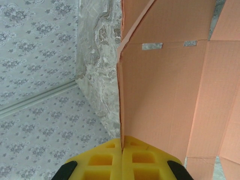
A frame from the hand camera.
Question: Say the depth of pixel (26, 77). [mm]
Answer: 590 millimetres

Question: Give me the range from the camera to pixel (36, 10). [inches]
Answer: 15.8 inches

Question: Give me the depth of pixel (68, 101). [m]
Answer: 0.770 metres

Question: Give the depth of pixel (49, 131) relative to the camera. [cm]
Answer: 67.9 centimetres

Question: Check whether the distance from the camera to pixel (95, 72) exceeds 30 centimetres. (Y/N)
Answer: Y

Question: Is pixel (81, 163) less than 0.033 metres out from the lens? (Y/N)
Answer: N

